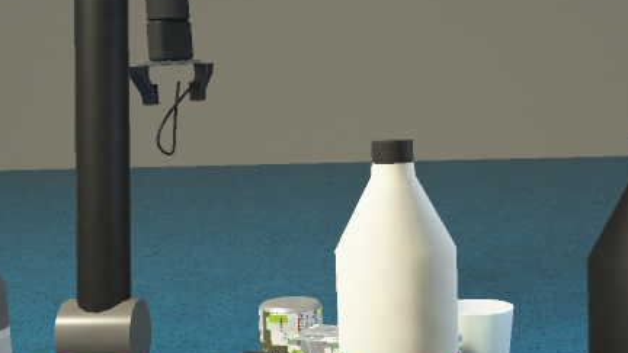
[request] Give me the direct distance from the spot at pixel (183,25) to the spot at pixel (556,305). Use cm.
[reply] Around 73.0 cm
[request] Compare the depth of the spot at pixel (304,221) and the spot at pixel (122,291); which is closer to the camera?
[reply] The spot at pixel (122,291)
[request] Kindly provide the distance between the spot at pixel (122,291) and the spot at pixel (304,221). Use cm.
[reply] Around 170.5 cm
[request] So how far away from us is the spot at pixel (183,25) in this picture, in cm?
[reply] Around 135.5 cm
